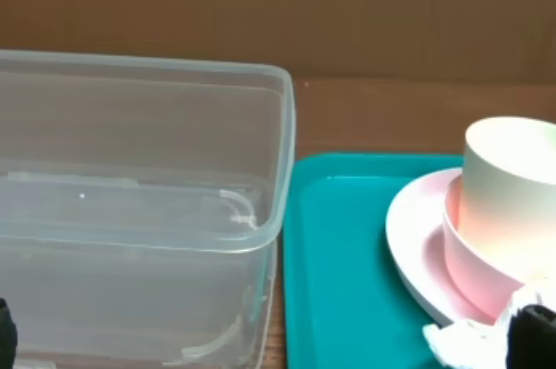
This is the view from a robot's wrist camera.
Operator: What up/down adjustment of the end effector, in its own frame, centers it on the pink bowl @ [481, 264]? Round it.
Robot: Down 11 centimetres.
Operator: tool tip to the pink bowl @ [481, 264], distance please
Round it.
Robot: ~21 centimetres.
